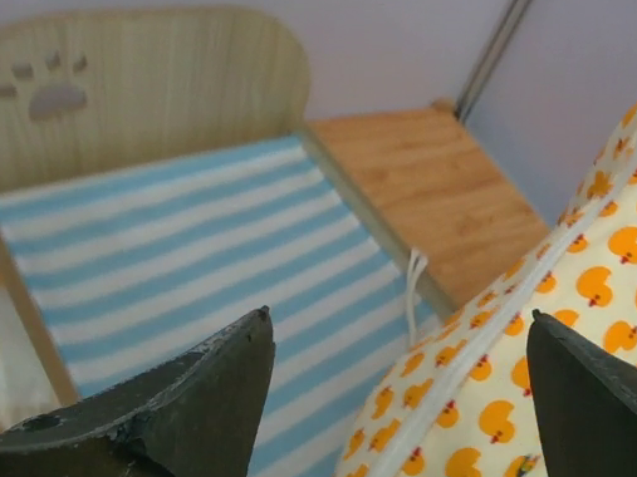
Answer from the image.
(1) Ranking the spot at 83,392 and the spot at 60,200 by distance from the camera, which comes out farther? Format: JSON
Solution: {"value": "spot at 60,200"}
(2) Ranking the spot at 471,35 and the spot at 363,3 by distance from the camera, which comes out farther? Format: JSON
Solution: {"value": "spot at 471,35"}
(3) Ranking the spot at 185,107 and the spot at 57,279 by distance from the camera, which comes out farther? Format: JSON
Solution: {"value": "spot at 185,107"}
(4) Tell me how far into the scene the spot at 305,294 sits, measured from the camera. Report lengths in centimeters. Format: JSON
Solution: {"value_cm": 57.4}
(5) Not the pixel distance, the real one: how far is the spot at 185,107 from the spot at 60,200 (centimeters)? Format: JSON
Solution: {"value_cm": 15.5}
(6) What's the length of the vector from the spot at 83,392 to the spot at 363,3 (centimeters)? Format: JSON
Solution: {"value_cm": 60.9}
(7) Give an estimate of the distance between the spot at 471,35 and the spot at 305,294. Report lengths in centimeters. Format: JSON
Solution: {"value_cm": 61.2}
